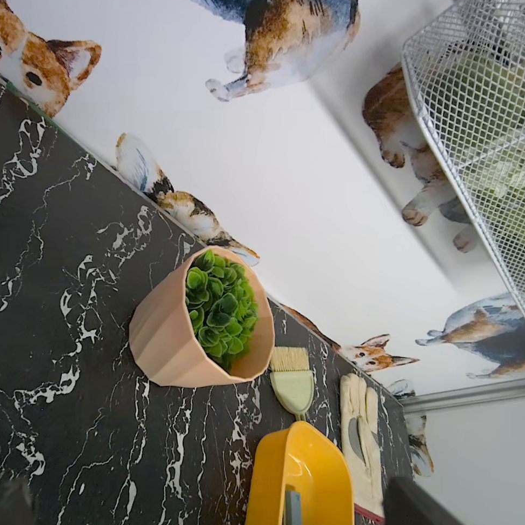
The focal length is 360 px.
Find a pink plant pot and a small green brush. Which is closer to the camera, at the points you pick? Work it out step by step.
Pink plant pot: pixel (171, 356), depth: about 35.5 cm
Small green brush: pixel (290, 358), depth: about 62.5 cm
Comparison: 35.5 < 62.5
Answer: pink plant pot
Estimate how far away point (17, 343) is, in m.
0.333
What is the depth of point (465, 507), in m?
0.807
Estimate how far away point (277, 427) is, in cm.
55.3
